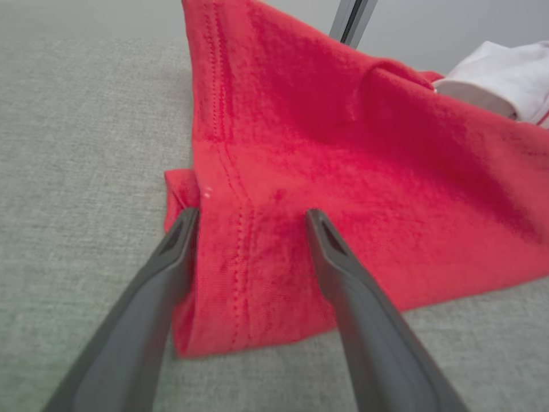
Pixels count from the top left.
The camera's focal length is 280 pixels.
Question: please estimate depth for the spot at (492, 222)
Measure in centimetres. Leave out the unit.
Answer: 13.5

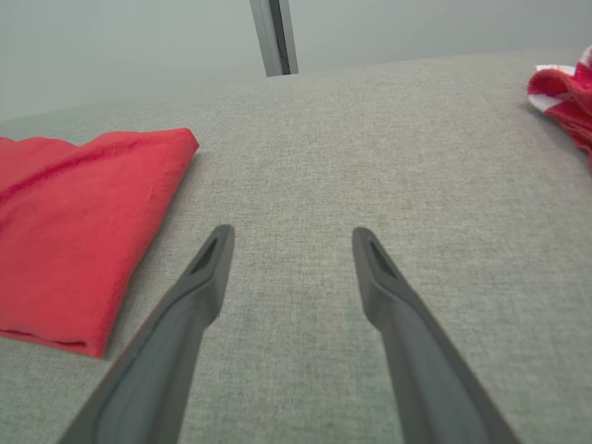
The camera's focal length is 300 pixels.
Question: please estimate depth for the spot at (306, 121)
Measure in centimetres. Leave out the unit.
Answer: 24.8

